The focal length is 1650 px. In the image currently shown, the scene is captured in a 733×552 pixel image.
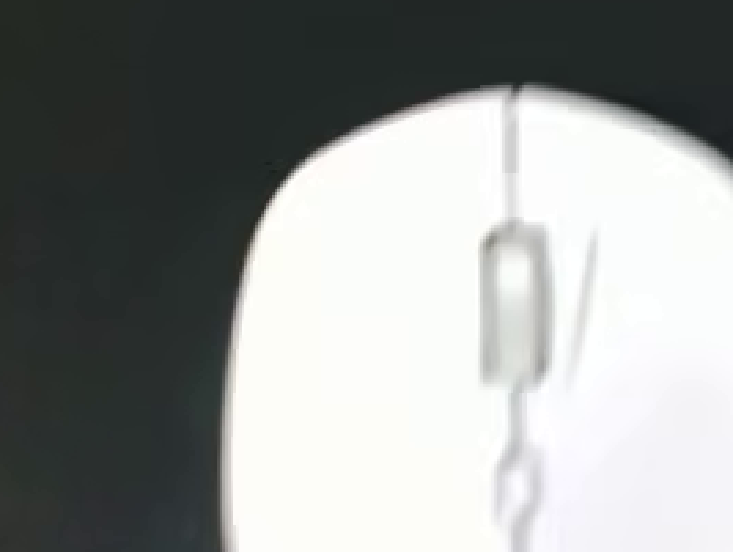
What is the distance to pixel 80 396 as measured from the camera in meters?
0.205

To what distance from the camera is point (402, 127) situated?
0.198 metres

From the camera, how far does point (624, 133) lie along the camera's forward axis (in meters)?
0.196

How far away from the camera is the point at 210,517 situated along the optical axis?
20.4 centimetres

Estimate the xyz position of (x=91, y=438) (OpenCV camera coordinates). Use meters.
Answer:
(-0.034, 0.020, 0.205)

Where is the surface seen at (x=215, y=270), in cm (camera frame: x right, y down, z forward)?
(-1.8, -0.1, 20.3)

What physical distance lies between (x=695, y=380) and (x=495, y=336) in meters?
0.025

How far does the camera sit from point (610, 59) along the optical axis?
7.75 inches

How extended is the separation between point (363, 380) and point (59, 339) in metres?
0.038

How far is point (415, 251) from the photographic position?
0.197 m

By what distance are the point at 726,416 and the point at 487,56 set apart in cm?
5.2

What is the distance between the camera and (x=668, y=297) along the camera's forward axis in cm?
19.5

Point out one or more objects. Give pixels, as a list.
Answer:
- mouse (509, 501)

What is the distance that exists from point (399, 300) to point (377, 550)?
0.030 meters

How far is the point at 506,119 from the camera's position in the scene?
0.196m
